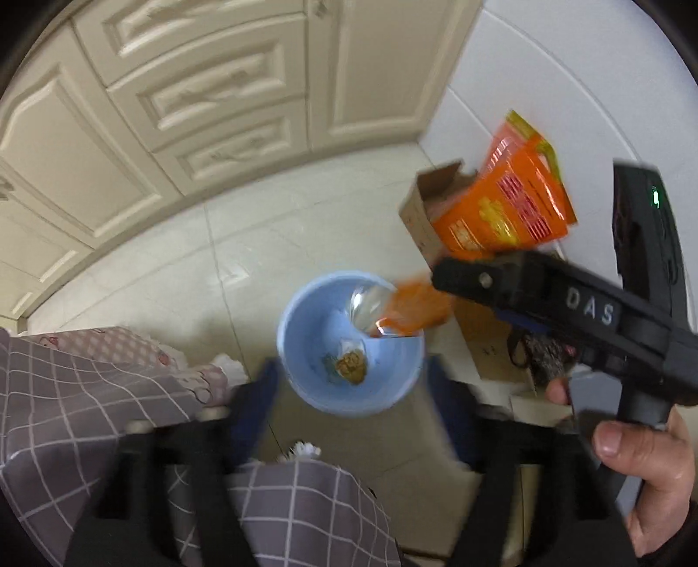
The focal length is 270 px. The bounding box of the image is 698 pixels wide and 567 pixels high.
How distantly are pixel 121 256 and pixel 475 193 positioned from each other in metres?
1.101

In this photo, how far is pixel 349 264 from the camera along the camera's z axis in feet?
2.450

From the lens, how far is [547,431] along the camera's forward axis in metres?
0.070

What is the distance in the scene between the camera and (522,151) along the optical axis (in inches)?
16.36

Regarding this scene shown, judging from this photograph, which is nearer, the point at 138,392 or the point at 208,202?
the point at 138,392

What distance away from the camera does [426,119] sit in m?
0.730

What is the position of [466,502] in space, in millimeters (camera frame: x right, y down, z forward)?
(375, 683, 607)

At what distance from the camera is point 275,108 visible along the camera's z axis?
0.512 meters

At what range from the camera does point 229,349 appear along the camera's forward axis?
661 millimetres

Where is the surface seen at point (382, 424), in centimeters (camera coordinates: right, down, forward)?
(8.4, 35.5, 65.2)

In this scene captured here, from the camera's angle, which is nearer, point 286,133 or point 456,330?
point 286,133

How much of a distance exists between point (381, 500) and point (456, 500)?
0.840 ft

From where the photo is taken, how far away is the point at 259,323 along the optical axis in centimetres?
68.6

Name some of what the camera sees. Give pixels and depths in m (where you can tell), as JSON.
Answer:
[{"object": "orange wrapper", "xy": [415, 308]}, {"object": "big orange bag", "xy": [511, 205], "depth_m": 0.493}, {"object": "light blue bin", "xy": [306, 345], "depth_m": 0.571}, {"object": "cardboard box", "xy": [419, 218], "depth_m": 0.639}, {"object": "checked cloth", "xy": [87, 393]}, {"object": "brown scrap", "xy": [351, 367], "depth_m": 0.627}]

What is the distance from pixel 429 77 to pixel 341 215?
49.6cm

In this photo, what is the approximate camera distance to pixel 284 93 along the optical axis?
478mm

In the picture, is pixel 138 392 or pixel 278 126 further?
pixel 278 126

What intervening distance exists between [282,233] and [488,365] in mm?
688
